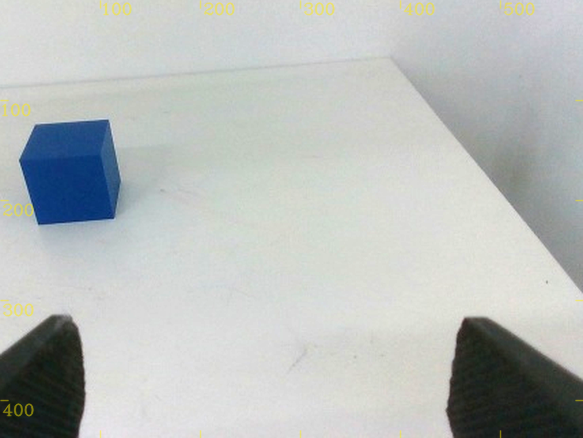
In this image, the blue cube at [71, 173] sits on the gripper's left.
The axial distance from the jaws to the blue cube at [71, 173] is 0.271 m.
